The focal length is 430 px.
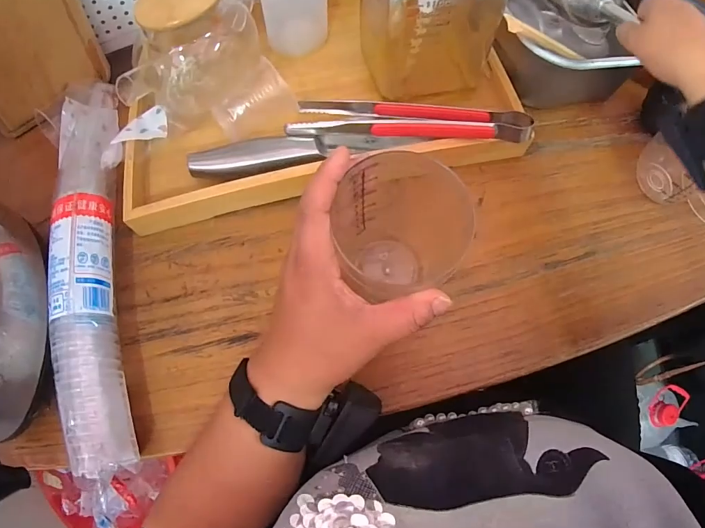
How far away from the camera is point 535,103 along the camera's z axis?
41.0 cm

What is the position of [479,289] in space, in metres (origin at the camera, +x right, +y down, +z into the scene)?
(0.108, 0.022, 0.355)

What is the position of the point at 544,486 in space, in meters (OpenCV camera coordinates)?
(0.094, 0.117, 0.184)

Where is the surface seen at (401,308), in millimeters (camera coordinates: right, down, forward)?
(28, 25, 241)

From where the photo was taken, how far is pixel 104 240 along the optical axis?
32.9cm

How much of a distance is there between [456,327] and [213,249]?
0.221m

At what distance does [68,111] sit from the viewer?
36.6 cm

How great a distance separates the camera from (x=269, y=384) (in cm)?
25.7

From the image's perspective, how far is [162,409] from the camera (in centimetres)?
32.8

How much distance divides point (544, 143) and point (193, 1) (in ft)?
1.206

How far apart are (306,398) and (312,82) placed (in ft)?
1.025

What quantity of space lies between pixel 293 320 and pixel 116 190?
0.261 m

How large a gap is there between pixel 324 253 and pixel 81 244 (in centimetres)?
22.5

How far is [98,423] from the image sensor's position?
0.280m

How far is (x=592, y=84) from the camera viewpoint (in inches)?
15.37

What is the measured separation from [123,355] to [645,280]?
503 mm

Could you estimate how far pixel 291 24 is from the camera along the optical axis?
40.9 cm

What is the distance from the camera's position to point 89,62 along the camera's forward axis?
1.222 feet
